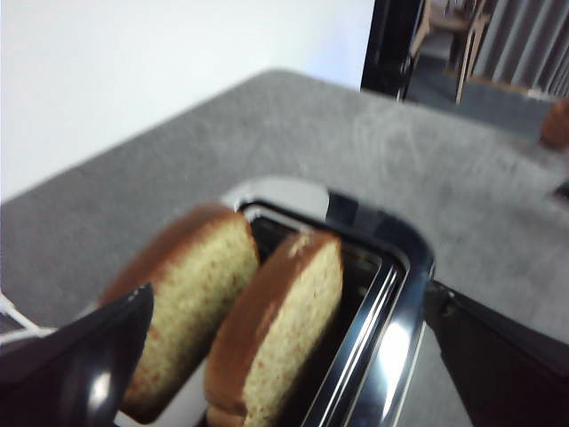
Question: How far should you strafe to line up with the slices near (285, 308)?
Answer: left 0.2 centimeters

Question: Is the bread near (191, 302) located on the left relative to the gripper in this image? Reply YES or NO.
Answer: YES

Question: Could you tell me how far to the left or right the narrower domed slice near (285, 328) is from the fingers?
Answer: left 0.2 centimeters

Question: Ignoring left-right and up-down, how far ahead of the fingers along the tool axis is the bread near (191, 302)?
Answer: 6.4 centimeters

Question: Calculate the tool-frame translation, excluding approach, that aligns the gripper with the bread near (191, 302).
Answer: left 5.1 centimeters, then down 4.3 centimeters

